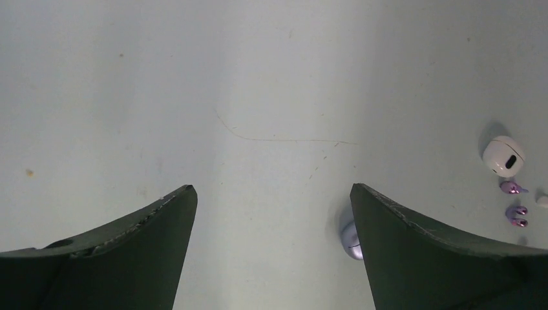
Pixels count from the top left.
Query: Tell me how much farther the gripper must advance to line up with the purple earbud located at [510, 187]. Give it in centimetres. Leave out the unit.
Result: 12.4
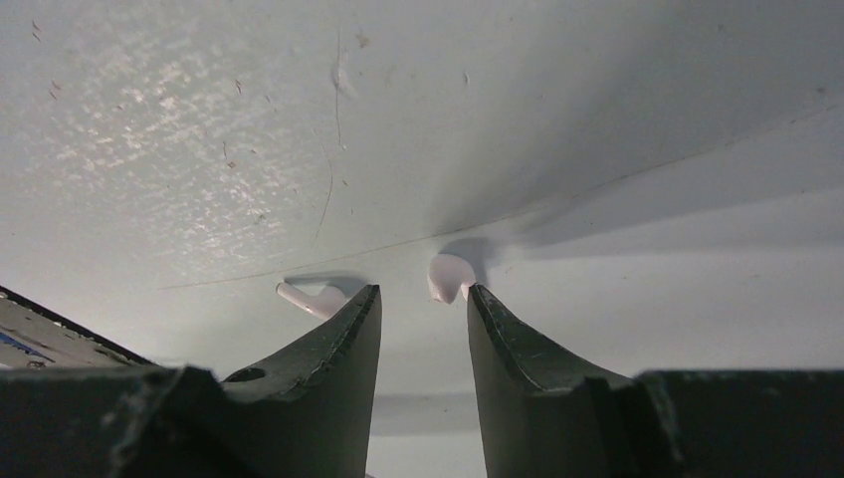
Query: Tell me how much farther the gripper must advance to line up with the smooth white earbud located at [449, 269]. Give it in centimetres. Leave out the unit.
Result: 1.1
